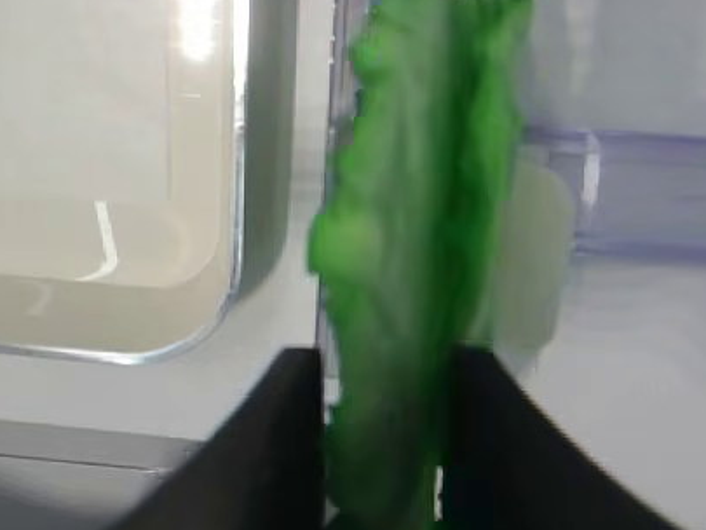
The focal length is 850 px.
How far does point [47, 56] lie from the point of view of this shot?
21.9 cm
How far away does point [234, 312] sit from the point where this was shot?
24.1 cm
Could you work out the distance between point [248, 525] and point [49, 147]?
17.6 cm
depth of point [49, 147]
22.7 cm
Point [649, 175] and point [248, 525]: which of them is farther from the lens?
point [649, 175]
Distance from point [182, 269] to point [649, 175]?
12.7 cm
How far into the scene is point [224, 110], counting from the camera?
21.9 cm
